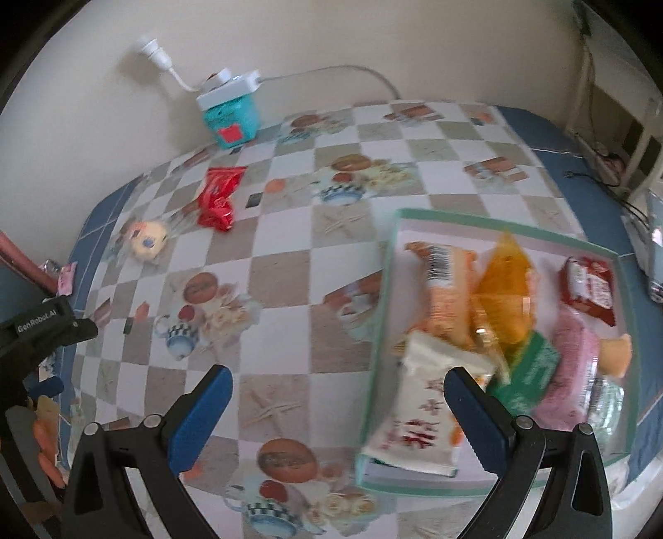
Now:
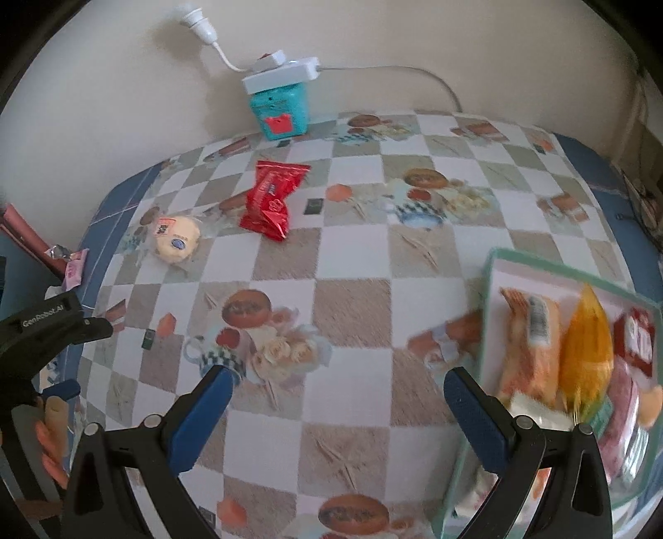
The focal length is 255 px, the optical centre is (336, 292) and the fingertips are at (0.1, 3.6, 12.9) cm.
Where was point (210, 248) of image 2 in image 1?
[175, 245]
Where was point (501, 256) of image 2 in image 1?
[408, 215]
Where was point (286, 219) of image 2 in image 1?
[230, 212]
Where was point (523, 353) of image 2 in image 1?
[425, 297]
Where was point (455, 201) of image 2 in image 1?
[376, 178]
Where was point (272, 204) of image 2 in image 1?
[217, 202]
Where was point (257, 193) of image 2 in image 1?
[206, 194]
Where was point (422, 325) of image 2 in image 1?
[336, 284]
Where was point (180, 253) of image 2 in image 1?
[150, 250]
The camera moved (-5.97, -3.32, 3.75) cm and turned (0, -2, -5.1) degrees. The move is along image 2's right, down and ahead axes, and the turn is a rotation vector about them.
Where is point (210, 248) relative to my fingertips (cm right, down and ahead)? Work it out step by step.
Match in image 1: (175, 245)
Lens distortion: too large to triangulate
Depth ≈ 27.0 cm
Right of the camera ≈ -14.7 cm
Down from the camera ≈ -5.1 cm
Offset = (right, down, depth) − fingertips = (-14.7, -5.1, 27.0) − (0.1, 3.6, 12.9) = (-14.8, -8.7, 14.1) cm
If I closed now, would that point be between the fingertips? no
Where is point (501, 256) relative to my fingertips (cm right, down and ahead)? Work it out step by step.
Match in image 1: (408, 215)
Lens distortion: too large to triangulate
Depth ≈ 18.3 cm
Right of the camera ≈ 14.1 cm
Down from the camera ≈ -3.0 cm
Offset = (right, down, depth) − fingertips = (14.1, -3.0, 18.3) − (0.1, 3.6, 12.9) = (14.0, -6.6, 5.4) cm
If I closed now, would that point be between the fingertips? no
